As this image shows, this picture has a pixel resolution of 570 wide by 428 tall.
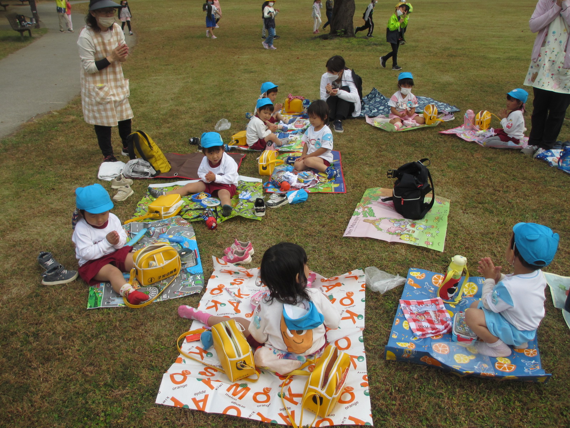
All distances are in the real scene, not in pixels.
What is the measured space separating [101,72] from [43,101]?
4.59m

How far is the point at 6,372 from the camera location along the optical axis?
288 centimetres

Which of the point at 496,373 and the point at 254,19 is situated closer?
the point at 496,373

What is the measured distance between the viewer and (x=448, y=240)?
4.23 m

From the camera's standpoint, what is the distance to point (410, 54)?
13406mm

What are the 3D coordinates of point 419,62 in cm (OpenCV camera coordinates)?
(432, -485, 1214)

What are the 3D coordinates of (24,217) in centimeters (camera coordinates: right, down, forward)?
(-327, 4, 473)

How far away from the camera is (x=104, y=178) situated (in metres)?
5.59

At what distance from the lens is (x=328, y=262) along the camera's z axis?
3.98 meters

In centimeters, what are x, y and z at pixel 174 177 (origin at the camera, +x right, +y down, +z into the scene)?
(-167, -55, 573)

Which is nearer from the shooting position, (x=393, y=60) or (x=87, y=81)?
(x=87, y=81)

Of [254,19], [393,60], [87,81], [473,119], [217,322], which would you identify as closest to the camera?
[217,322]

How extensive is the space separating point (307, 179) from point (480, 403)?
3590mm

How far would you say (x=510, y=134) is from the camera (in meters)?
6.28

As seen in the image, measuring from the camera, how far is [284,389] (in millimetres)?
2717

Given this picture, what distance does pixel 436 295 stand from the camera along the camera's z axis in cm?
345

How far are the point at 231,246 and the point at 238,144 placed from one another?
306cm

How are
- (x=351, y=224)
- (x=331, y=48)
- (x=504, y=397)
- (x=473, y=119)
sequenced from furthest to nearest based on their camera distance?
(x=331, y=48) → (x=473, y=119) → (x=351, y=224) → (x=504, y=397)

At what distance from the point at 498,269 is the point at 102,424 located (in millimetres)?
3153

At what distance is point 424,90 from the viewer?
9344mm

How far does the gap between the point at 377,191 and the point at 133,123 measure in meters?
5.25

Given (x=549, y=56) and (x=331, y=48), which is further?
(x=331, y=48)

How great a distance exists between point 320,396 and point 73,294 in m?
2.55
